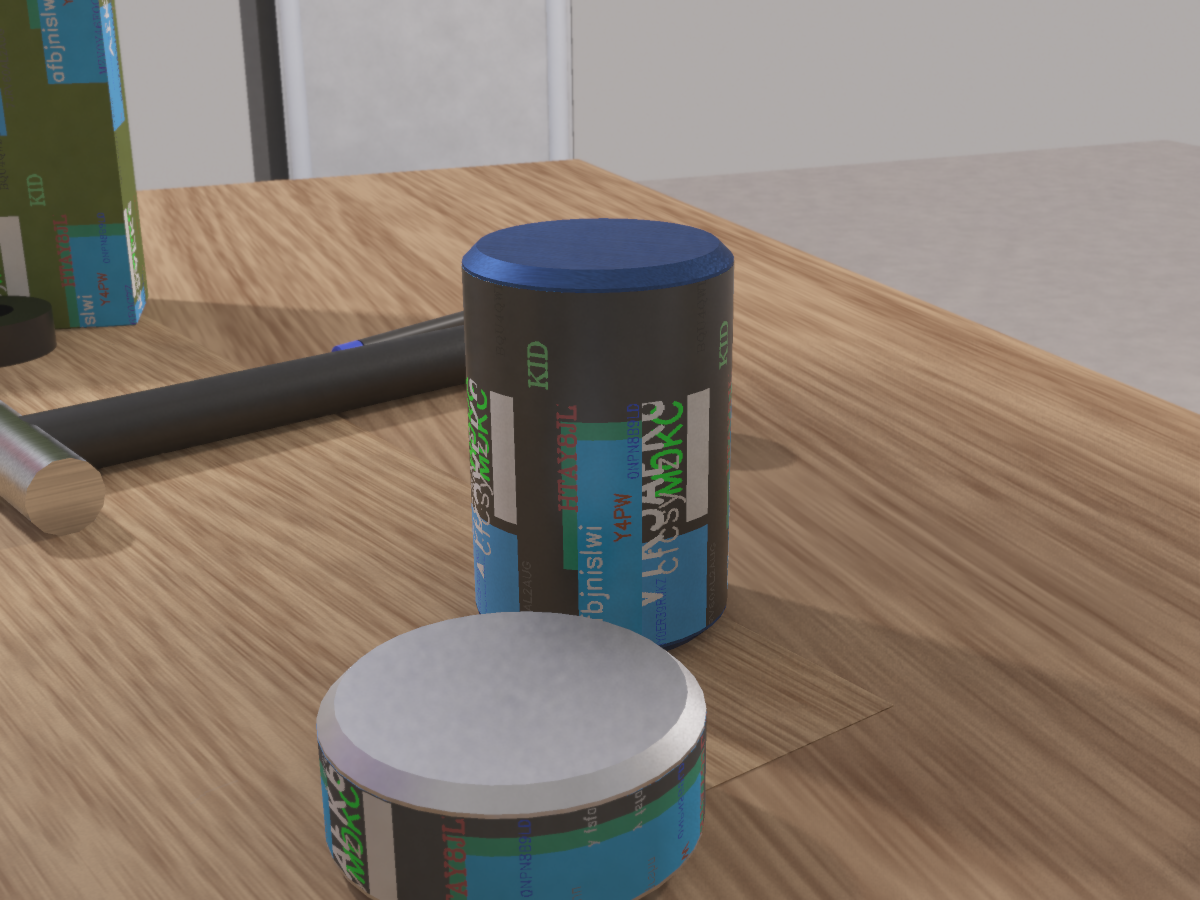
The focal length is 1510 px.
* **depth to the spot at pixel (848, 751) (inches):** 15
* **closer to camera (the can @ (601, 422) vs the spot at pixel (359, 525)):** can @ (601, 422)
* **the spot at pixel (567, 229) depth estimate (inches):** 17
* **farther item, the spot at pixel (366, 204) vs the spot at pixel (634, 594):** spot at pixel (366, 204)
* **the spot at pixel (305, 751) depth (from camera) (inches):** 15
* **the spot at pixel (648, 282) camera depth (inches):** 15
* **measured distance the can @ (601, 422) to the spot at pixel (634, 594) (inches):** 2
